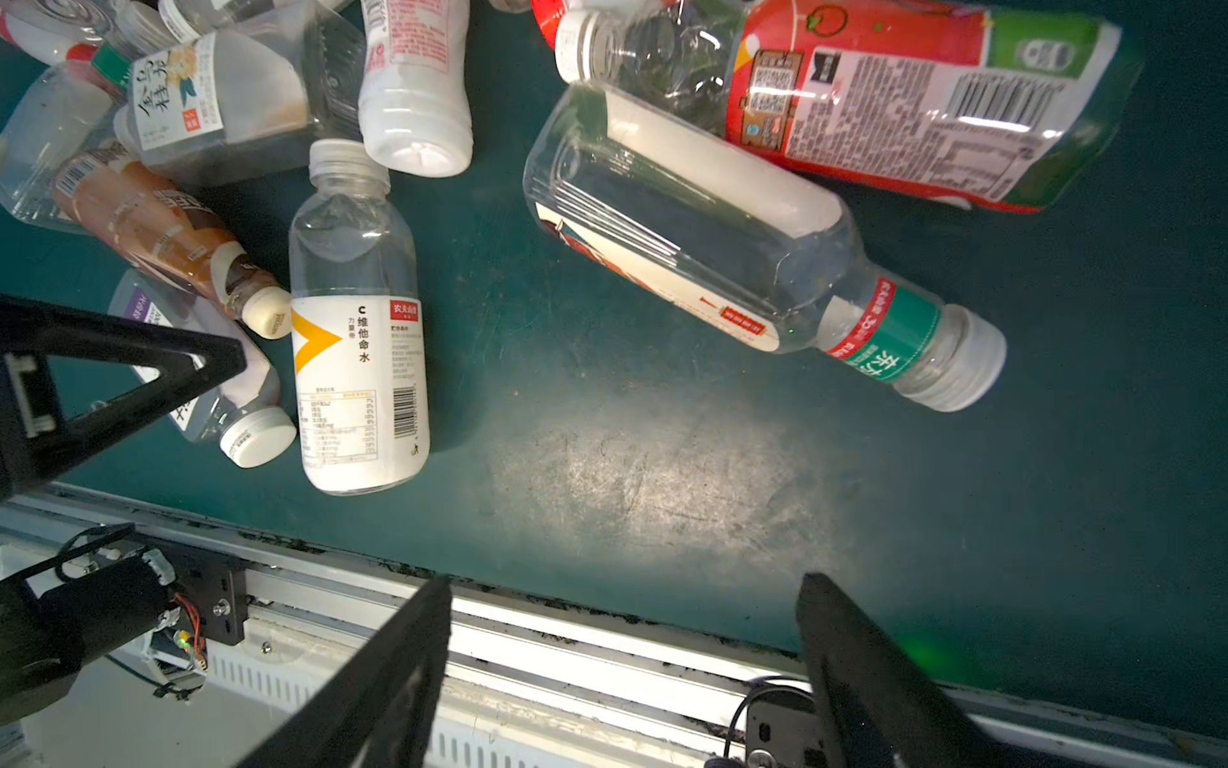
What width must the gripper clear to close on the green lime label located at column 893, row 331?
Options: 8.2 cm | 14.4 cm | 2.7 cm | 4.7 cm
2.7 cm
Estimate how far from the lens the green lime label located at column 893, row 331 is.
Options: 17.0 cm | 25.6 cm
17.0 cm
